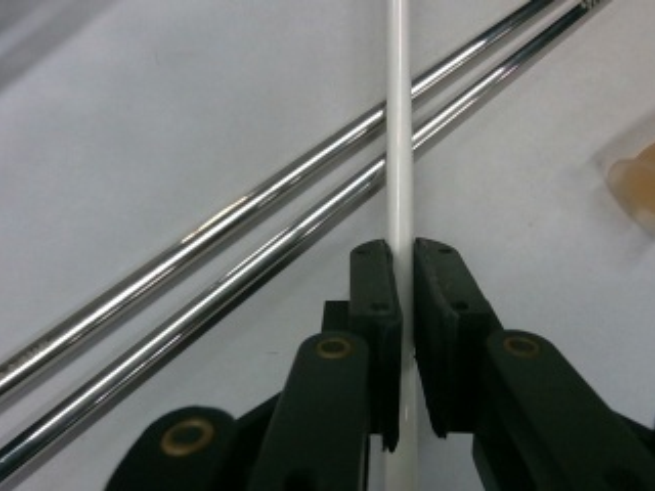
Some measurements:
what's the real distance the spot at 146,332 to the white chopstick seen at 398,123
0.082 meters
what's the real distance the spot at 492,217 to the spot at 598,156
0.035 meters
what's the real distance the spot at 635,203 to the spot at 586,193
0.012 meters
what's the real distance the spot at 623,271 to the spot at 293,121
0.097 meters
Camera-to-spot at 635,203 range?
0.108 meters
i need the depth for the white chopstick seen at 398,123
0.109 meters
